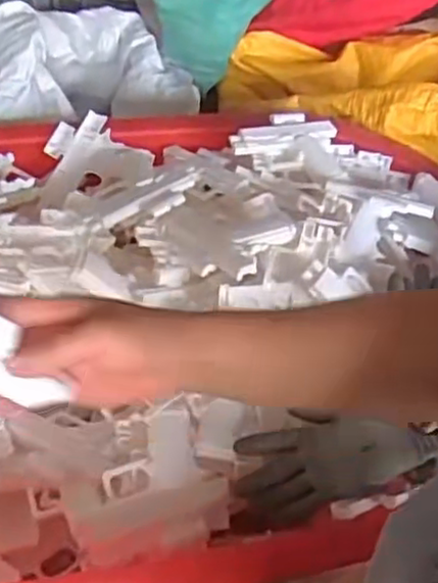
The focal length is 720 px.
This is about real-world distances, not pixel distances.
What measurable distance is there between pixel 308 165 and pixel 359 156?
0.08m

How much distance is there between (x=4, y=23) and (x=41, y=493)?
626mm

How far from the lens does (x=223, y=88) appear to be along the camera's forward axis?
1.16 meters

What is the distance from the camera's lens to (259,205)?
2.835ft

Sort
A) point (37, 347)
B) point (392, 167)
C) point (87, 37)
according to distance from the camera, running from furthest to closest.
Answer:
point (87, 37)
point (392, 167)
point (37, 347)

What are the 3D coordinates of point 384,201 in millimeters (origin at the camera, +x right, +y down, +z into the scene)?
(189, -103, 810)

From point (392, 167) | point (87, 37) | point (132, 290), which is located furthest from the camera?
point (87, 37)

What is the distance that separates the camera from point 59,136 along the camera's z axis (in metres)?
0.90

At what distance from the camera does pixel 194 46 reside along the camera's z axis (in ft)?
3.65

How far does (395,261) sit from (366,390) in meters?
0.40

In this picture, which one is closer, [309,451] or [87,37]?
[309,451]

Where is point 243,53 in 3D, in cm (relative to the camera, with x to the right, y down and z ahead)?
(4.0, -38.5, 112.8)

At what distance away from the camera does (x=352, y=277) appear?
0.78 m

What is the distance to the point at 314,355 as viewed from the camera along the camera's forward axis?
17.64 inches

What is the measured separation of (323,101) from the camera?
0.98m

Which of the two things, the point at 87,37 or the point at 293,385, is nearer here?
the point at 293,385

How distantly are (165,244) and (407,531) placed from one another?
1.713 ft

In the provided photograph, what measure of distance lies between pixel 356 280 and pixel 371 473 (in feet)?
0.69

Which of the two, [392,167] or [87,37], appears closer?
[392,167]

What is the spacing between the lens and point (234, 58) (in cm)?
113.3

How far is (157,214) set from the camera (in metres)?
0.82

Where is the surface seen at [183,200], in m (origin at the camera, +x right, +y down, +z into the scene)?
(-0.042, -0.107, 0.833)

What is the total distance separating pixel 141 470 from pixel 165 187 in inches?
12.95
